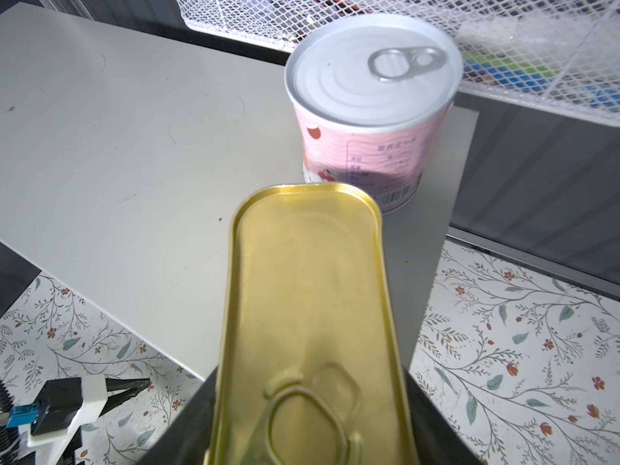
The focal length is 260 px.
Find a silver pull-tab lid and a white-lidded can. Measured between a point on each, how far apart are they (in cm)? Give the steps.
Silver pull-tab lid: at (424, 59), depth ~ 11.2 cm
White-lidded can: at (373, 73), depth ~ 11.2 cm
Difference in the image plane ~ 2.3 cm
Depth difference = 11.2 - 11.2 = 0.0 cm
Distance = sqrt(difference in the image plane**2 + depth difference**2) = sqrt(2.3**2 + 0.0**2) = 2.3 cm
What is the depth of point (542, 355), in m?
0.41
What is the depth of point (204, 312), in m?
0.14
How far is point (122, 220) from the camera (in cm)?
16.7
